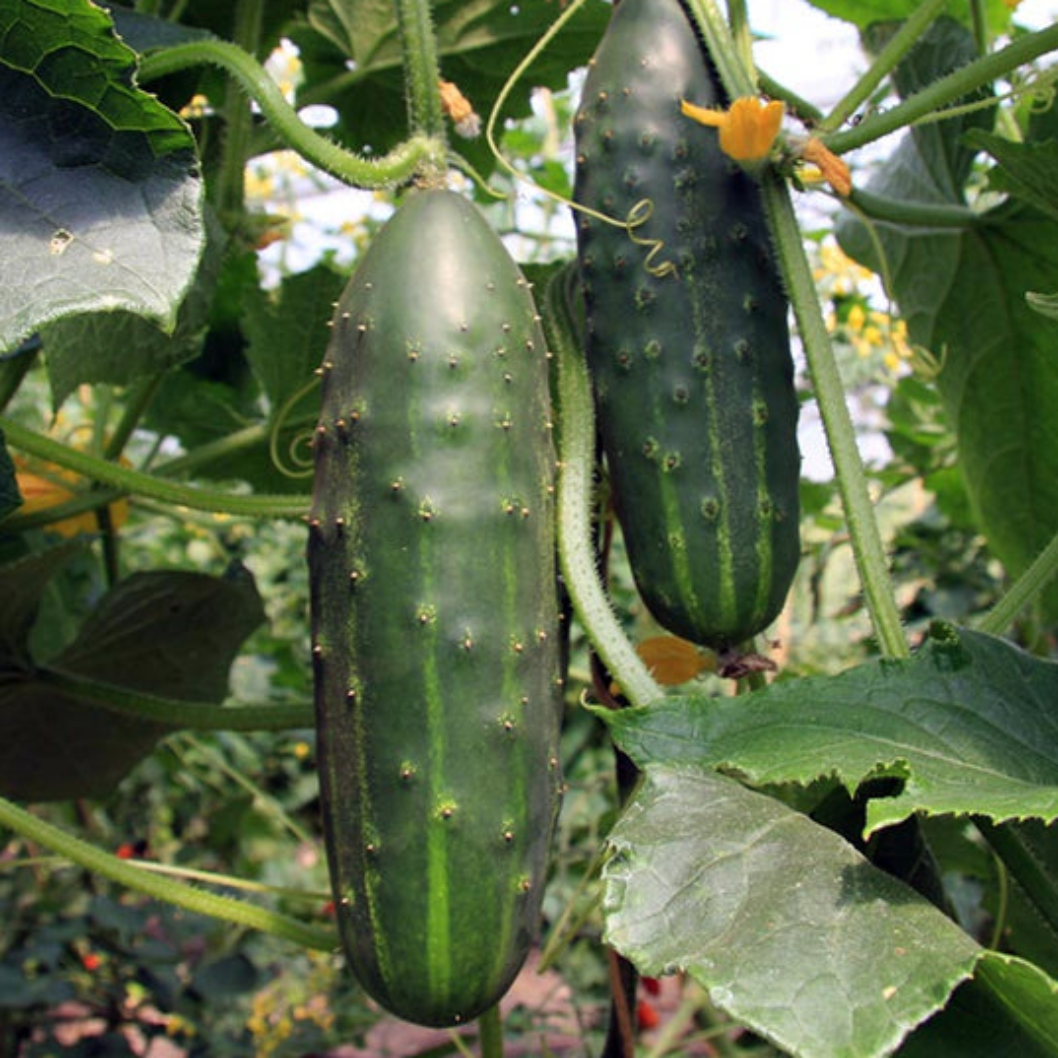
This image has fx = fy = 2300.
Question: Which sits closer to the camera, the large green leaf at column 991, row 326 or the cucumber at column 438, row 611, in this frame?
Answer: cucumber

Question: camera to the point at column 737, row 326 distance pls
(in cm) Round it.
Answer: 45

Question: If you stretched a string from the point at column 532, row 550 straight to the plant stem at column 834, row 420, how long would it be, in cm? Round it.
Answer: 7

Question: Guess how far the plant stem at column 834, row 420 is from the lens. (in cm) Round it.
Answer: 44

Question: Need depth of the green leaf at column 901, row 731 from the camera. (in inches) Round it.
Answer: 16

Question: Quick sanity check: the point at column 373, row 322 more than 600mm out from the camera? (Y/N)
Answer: N

